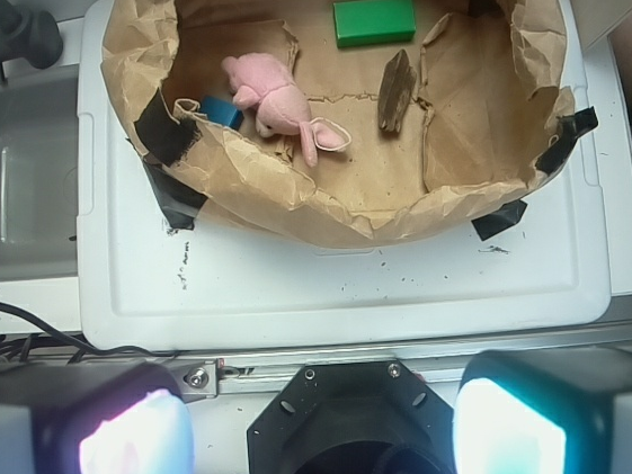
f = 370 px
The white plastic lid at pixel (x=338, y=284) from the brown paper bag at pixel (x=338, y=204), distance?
13.2 centimeters
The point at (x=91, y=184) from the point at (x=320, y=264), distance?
20.0 centimeters
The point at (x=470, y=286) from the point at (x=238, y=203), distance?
19.7 centimeters
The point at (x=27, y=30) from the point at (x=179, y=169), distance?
25.4 centimeters
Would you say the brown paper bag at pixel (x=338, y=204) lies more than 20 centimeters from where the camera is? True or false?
false
